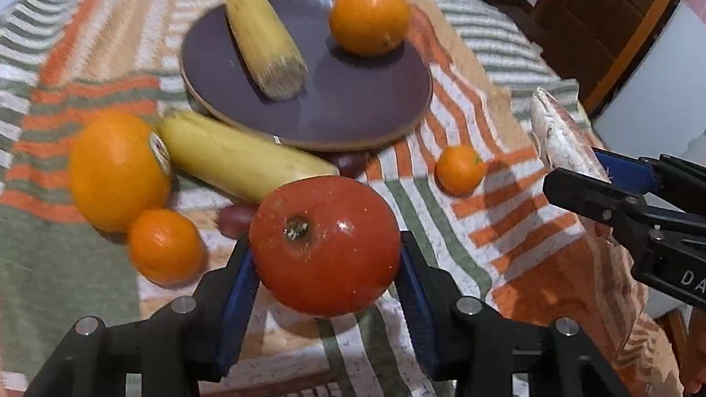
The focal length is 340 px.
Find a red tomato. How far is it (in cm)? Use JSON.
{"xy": [325, 243], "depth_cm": 9.1}
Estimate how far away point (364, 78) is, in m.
0.267
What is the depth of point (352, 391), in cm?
12.7
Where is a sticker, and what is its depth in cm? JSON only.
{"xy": [160, 151], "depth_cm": 15.5}
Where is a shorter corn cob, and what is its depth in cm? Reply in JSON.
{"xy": [266, 51], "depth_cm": 21.5}
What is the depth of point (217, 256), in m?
0.164
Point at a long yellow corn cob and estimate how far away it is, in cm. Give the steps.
Pixel: (242, 156)
Edge pixels: (230, 195), (252, 134)
Size in the image = √((252 - 230)² + (195 - 134)²) = 65 px
Physical size ≈ 3.5 cm
Depth = focal length × physical size / size in the image = 340 × 3.5 / 65 = 18.3 cm
